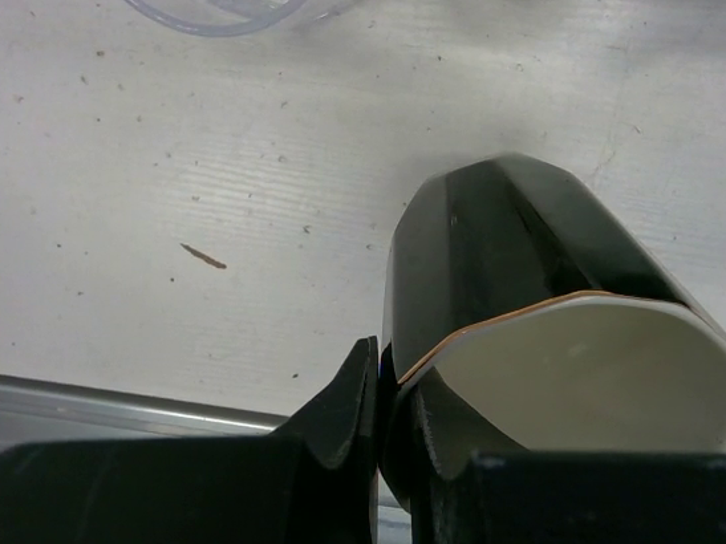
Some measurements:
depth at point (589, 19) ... 0.207 m
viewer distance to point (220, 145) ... 0.250 m
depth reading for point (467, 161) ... 0.234 m
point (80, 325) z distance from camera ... 0.299 m
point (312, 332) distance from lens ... 0.277 m
